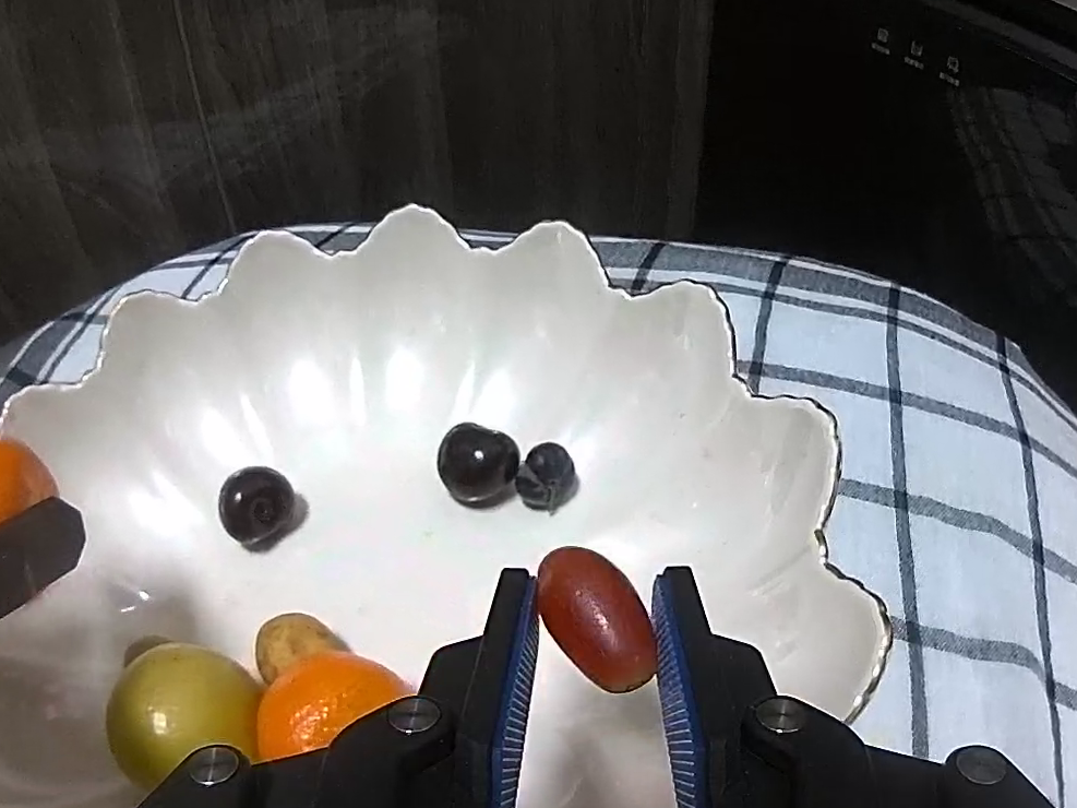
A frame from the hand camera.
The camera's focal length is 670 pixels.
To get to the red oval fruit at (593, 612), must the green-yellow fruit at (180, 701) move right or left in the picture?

Right

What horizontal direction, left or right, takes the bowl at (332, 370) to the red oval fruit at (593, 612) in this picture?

Right

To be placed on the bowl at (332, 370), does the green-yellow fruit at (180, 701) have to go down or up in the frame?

Up

